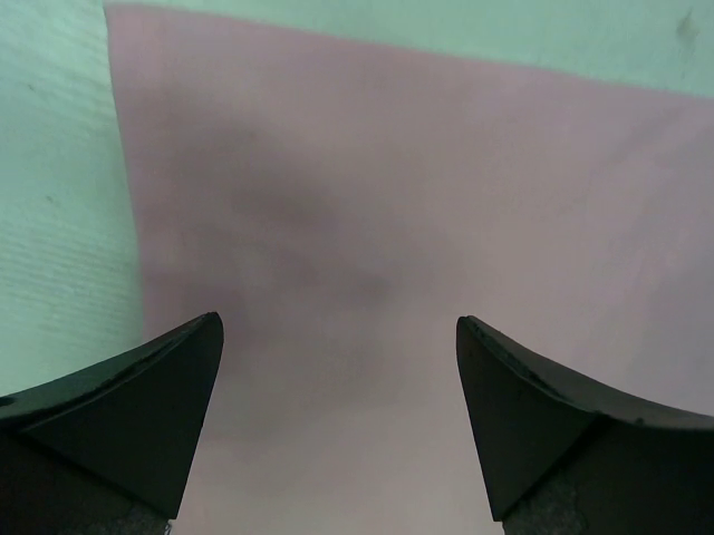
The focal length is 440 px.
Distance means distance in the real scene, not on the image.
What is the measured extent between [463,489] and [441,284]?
13.1cm

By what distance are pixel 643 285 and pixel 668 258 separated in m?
0.023

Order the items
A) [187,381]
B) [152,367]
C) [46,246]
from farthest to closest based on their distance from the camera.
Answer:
1. [46,246]
2. [187,381]
3. [152,367]

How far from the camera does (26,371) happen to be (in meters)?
0.164

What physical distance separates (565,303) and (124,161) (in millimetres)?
223

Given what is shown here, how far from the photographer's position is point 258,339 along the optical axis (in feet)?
0.620

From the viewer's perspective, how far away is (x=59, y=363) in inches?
6.56

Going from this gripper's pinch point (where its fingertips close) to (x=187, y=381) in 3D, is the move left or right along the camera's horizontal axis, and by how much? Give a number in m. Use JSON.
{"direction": "left", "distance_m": 0.040}

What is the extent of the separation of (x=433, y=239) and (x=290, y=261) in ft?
0.219

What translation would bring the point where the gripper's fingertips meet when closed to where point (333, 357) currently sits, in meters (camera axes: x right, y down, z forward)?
(-0.005, 0.022, 0.054)

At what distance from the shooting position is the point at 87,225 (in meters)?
0.157

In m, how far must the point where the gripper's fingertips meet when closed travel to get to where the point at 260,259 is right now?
0.051

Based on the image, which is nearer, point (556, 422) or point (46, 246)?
point (556, 422)

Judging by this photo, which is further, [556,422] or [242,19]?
[242,19]

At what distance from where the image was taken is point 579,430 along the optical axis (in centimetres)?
6.8

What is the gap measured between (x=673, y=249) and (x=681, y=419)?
23.9cm

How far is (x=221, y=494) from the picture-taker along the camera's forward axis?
0.204 metres

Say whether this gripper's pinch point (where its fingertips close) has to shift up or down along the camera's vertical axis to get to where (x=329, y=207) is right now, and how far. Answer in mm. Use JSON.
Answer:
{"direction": "up", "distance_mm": 44}

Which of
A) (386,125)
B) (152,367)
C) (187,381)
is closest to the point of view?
(152,367)

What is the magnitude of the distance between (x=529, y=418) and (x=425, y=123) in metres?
0.136

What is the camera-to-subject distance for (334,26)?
0.542 ft

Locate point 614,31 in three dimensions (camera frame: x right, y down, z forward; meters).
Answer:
(0.122, -0.113, 0.204)

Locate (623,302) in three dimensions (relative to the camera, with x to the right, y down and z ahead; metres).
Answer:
(0.157, 0.018, 0.254)

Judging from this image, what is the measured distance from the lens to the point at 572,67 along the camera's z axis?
0.202 m

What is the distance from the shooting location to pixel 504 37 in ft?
0.615

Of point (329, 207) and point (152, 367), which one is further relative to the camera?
point (329, 207)

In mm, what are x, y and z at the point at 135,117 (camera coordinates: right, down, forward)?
(-77, -55, 153)
